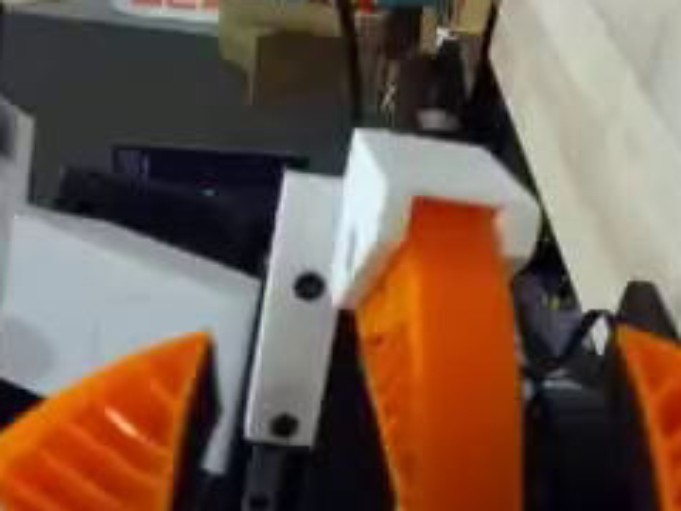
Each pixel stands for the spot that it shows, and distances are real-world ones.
Q: distance between the spot at pixel (x=347, y=492) and the spot at pixel (x=134, y=26)?
Answer: 3055 mm
The spot at pixel (x=251, y=137) vs the spot at pixel (x=654, y=401): is the first one farther from the camera?
Answer: yep
Estimate the true distance between the spot at pixel (x=654, y=401) and the spot at pixel (x=310, y=361).
Answer: 131 mm
Out of the spot at pixel (x=310, y=361) and the spot at pixel (x=679, y=103), which one is the farther away?
Answer: the spot at pixel (x=679, y=103)
How far from the camera would you say the spot at pixel (x=185, y=117) is?
Answer: 3114 mm
